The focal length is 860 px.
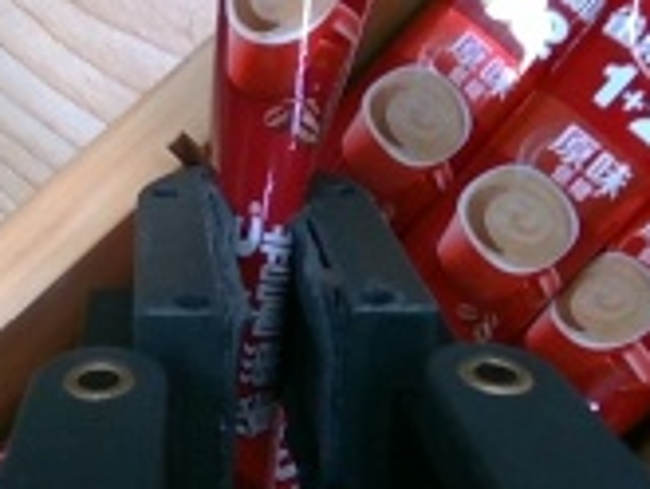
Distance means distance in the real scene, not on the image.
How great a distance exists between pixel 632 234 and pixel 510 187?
0.054ft

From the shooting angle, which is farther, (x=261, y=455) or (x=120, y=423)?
(x=261, y=455)

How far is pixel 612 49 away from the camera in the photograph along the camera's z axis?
0.418 feet

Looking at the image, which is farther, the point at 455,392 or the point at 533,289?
the point at 533,289

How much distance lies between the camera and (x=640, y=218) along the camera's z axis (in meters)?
0.12

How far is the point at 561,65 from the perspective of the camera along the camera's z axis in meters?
0.13

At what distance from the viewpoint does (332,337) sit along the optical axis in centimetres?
7.8

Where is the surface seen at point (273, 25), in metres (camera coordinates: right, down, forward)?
(-0.005, -0.021, 0.082)

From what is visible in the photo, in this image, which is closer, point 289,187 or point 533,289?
point 289,187

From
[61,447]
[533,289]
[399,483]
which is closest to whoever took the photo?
[61,447]

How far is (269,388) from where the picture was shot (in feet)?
0.31

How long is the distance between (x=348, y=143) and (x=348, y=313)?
0.06m

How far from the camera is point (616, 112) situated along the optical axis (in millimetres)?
126

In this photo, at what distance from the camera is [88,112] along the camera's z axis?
19.6 cm

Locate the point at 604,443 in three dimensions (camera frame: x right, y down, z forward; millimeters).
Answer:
(19, 14, 67)

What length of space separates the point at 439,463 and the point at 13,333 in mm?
63

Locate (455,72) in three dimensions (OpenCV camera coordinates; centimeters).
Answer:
(1.9, -2.5, 12.9)

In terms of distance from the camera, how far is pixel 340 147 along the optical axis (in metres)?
0.13

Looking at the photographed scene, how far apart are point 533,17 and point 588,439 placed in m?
0.08

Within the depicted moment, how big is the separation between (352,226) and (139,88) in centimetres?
12.3

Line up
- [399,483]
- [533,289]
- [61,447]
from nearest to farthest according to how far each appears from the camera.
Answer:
1. [61,447]
2. [399,483]
3. [533,289]

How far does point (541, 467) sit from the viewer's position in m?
0.06
